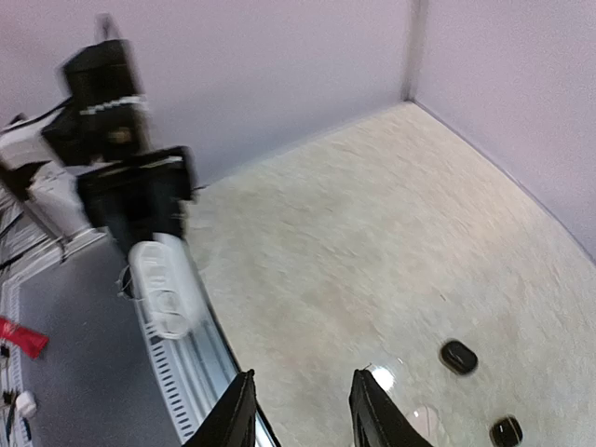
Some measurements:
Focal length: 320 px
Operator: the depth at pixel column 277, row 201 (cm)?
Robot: 64.7 centimetres.
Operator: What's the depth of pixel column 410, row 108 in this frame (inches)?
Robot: 32.2 inches.
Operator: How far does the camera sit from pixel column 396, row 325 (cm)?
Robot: 47.4 centimetres.
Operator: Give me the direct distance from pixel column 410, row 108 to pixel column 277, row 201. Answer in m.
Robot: 0.482 metres.
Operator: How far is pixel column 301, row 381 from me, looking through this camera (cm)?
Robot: 43.5 centimetres.
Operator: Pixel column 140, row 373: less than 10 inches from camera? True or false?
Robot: False.
